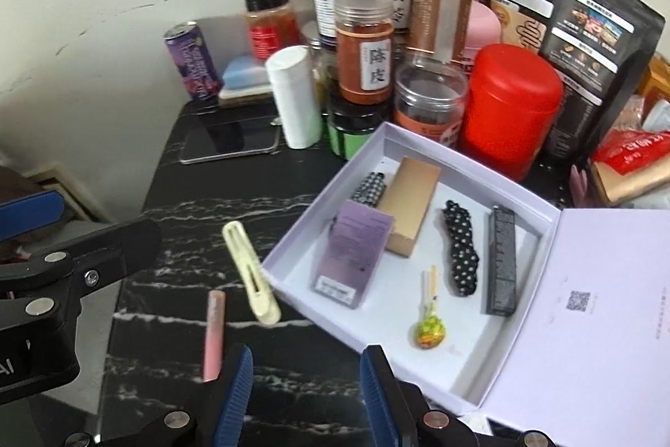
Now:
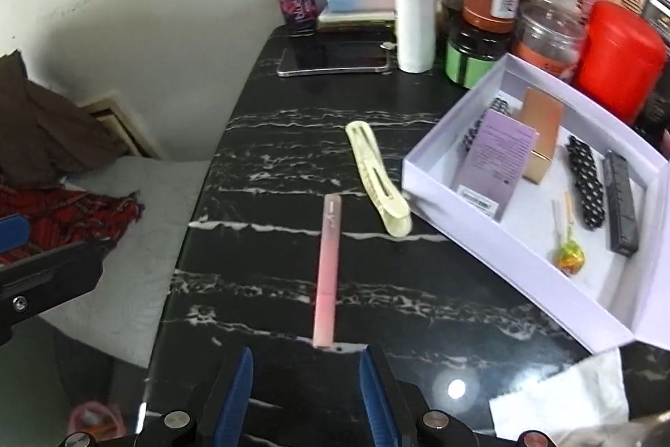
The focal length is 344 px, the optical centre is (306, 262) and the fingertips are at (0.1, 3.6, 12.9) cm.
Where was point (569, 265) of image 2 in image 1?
[426, 341]
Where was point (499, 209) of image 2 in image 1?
[356, 295]
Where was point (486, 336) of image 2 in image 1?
[346, 406]
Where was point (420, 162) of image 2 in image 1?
[285, 257]
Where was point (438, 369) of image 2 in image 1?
[304, 435]
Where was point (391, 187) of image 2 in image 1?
[261, 283]
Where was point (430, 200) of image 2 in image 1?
[291, 293]
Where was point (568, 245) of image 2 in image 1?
[426, 322]
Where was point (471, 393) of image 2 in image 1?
out of view
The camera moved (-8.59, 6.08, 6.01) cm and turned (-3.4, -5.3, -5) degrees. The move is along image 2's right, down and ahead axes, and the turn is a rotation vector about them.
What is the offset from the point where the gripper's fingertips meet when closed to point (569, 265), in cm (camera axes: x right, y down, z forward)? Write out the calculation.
Same point in image 1: (426, 341)
Lens distortion: too large to triangulate
Depth by eye ≈ 21.7 cm
Right of the camera ≈ 21.0 cm
Down from the camera ≈ 0.3 cm
Offset = (right, down, depth) - fingertips = (21.0, 0.3, 21.7) - (0.1, 3.6, 12.9) = (20.9, -3.3, 8.8) cm
If I closed now, would that point be between the fingertips? no
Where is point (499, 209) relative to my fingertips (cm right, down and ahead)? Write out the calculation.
Same point in image 1: (356, 295)
Lens distortion: too large to triangulate
Depth by eye ≈ 24.9 cm
Right of the camera ≈ 15.8 cm
Down from the camera ≈ -4.4 cm
Offset = (right, down, depth) - fingertips = (15.8, -4.4, 24.9) - (0.1, 3.6, 12.9) = (15.7, -8.0, 12.0) cm
If I closed now, would that point be between the fingertips? no
